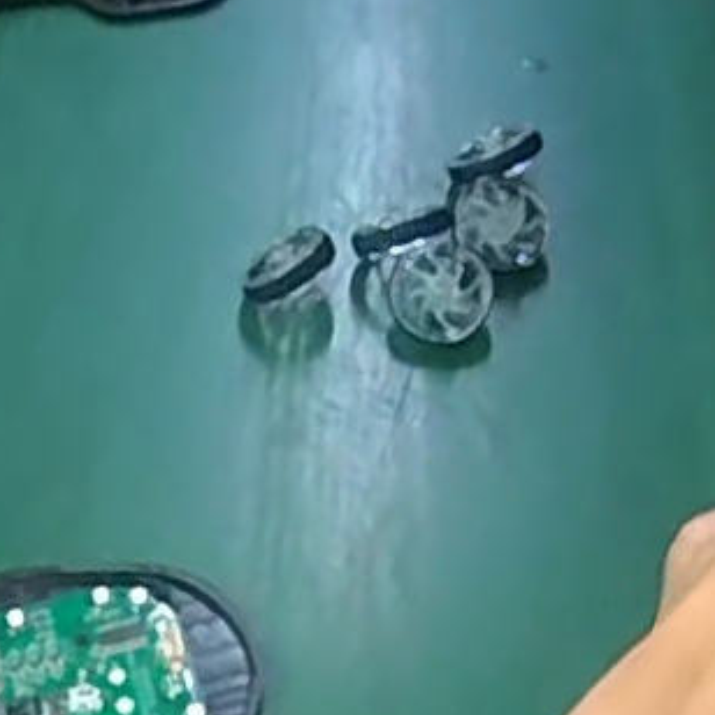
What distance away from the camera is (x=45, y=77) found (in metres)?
0.443

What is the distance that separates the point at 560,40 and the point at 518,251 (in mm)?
105

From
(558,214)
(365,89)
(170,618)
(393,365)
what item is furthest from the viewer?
(365,89)

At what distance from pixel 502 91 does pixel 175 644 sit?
0.214 m

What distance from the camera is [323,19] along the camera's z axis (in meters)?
0.461

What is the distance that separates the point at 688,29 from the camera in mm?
463

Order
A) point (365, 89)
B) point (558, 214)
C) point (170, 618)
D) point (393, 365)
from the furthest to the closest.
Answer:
point (365, 89) → point (558, 214) → point (393, 365) → point (170, 618)

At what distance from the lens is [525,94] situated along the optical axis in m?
0.429

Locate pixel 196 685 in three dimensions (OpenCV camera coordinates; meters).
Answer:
(-0.034, 0.070, 0.289)

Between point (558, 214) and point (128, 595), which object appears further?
point (558, 214)

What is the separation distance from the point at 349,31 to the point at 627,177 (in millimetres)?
109

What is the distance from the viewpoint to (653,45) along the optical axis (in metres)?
0.455

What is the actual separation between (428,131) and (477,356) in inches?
3.42

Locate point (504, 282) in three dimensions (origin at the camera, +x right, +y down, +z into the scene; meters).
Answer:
(0.039, -0.020, 0.374)

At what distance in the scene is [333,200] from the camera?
0.400 metres

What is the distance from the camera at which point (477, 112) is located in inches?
16.58

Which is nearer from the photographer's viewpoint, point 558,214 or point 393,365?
point 393,365

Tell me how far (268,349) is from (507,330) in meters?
0.063

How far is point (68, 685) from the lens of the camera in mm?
288

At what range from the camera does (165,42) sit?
448 millimetres

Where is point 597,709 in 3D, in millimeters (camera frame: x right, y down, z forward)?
(37, 55, 219)

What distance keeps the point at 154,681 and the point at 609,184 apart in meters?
0.207

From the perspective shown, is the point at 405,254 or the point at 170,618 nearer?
the point at 170,618
